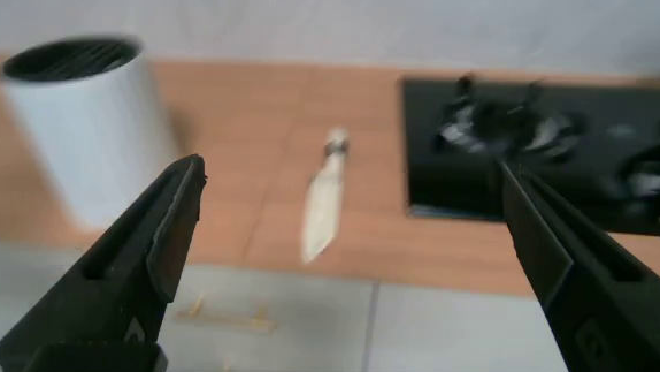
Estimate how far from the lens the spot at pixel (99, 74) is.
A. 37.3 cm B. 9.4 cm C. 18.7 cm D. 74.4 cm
A.
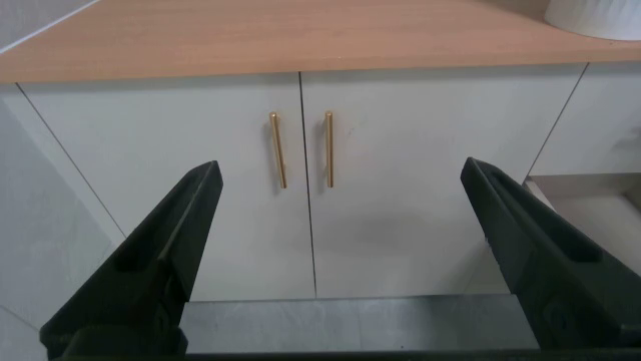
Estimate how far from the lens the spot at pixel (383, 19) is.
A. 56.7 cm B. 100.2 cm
A.
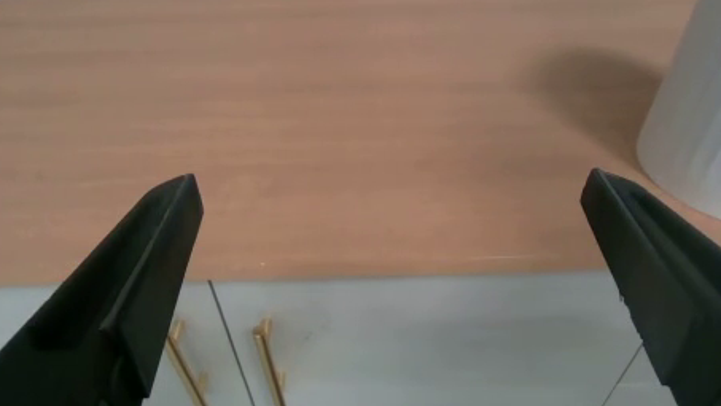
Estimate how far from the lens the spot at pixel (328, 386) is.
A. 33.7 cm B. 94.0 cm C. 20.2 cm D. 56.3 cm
D.
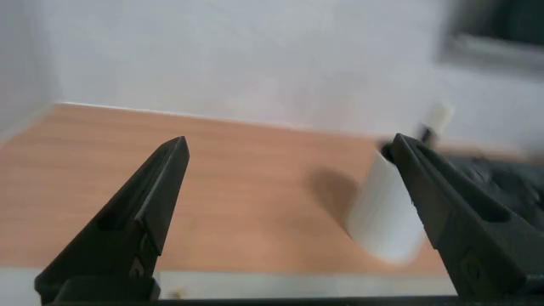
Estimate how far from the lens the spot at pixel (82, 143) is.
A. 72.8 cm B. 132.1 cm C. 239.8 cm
A.
